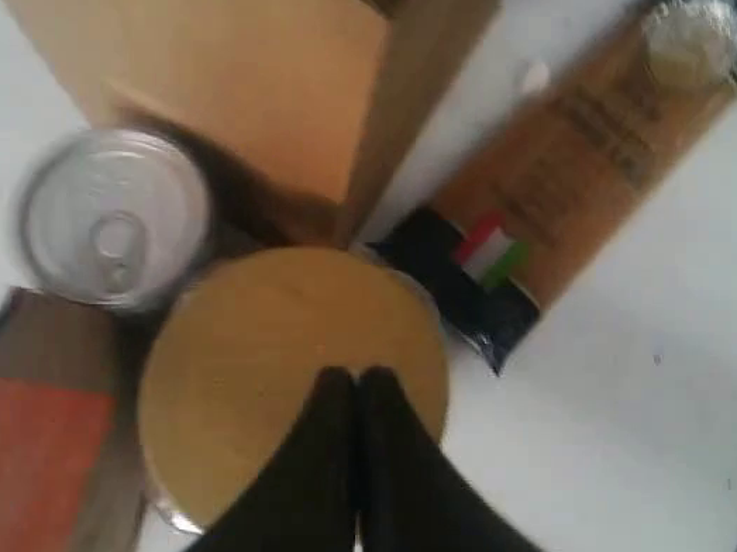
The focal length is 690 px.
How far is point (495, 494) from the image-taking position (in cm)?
37.1

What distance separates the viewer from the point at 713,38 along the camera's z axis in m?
0.405

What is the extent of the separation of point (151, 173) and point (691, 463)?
1.013 ft

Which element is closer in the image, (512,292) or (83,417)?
(83,417)

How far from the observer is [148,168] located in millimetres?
263

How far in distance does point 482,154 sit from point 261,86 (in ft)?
0.756

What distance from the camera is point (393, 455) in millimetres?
88

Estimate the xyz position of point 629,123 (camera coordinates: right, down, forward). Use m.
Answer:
(0.147, -0.087, 0.394)

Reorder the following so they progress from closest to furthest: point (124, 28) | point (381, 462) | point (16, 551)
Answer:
point (381, 462)
point (124, 28)
point (16, 551)

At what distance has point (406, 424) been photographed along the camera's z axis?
9.6cm

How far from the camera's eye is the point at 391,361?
216mm

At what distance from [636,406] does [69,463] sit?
11.14 inches

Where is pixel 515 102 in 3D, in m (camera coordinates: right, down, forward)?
(0.088, -0.105, 0.416)

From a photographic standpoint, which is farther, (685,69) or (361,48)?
(685,69)

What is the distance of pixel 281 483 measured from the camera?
8.2 cm

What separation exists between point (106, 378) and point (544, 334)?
234 millimetres

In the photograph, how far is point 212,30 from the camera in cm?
16.6

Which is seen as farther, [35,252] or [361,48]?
[35,252]

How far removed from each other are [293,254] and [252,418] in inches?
2.06

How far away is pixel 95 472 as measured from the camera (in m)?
0.259

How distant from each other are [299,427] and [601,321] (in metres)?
0.326

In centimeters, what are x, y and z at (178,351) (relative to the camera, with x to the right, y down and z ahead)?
(-5.8, 2.3, 21.1)

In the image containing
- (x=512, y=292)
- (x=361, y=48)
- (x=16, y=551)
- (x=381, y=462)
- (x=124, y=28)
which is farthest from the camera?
(x=512, y=292)
